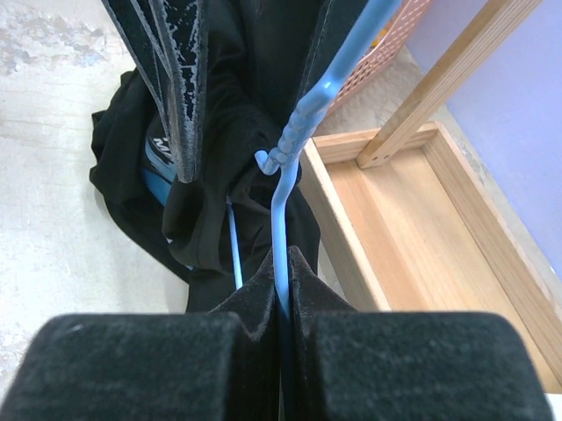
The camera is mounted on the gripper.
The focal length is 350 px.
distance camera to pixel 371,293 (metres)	0.352
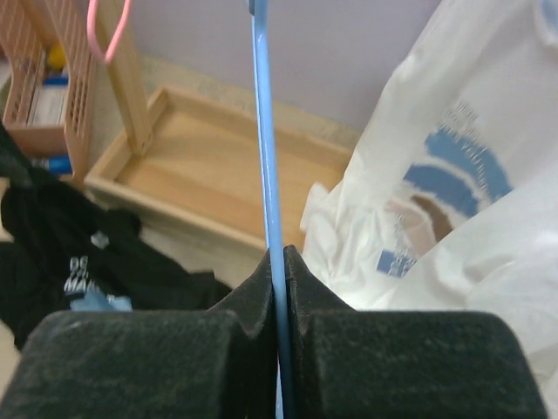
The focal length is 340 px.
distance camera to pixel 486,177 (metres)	0.382
